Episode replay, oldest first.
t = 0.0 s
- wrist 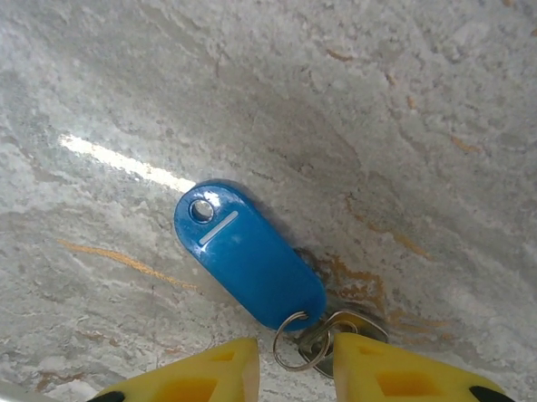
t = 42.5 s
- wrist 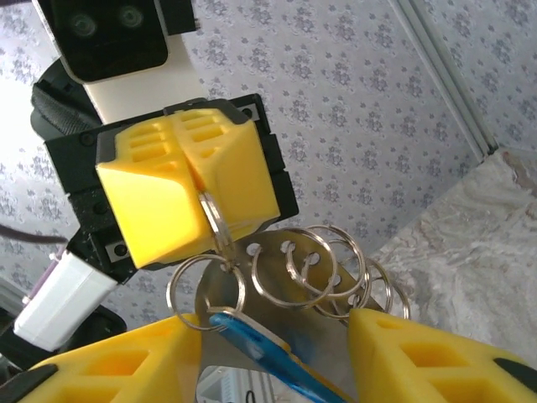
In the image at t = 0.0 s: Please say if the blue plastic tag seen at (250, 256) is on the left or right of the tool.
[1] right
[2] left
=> 2
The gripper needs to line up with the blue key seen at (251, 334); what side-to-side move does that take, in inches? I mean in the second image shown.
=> left by 0.2 inches
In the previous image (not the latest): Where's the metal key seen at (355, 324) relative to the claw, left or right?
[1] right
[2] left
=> 1
